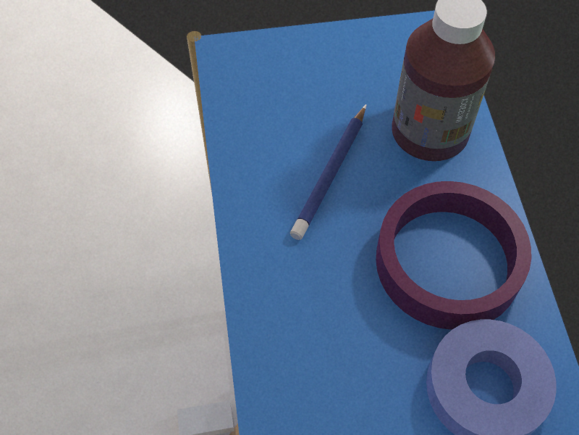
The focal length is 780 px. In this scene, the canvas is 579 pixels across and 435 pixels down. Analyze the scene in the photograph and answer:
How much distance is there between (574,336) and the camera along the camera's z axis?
1.85 m

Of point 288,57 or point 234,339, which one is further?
point 288,57

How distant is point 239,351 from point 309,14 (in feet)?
6.68

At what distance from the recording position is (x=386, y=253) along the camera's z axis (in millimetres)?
482

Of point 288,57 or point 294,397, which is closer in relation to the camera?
point 294,397

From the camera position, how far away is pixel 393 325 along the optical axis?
484 mm

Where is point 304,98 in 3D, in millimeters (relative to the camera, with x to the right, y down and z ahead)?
(11, -88, 576)

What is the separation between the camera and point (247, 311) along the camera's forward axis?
1.603 ft

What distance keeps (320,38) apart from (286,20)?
1.82 m

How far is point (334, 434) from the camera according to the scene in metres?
0.45

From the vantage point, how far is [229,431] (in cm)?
97.7

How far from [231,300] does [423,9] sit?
6.808ft

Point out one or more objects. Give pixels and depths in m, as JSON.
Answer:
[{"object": "pen", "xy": [327, 176], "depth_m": 0.530}, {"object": "bottle", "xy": [443, 81], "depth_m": 0.477}]

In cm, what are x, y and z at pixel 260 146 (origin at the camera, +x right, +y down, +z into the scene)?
(-2.1, -5.0, 55.3)

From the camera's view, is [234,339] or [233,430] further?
[233,430]

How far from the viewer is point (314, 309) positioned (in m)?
0.49

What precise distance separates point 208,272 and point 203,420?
21.3 cm

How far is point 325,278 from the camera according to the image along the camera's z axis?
50.0 cm
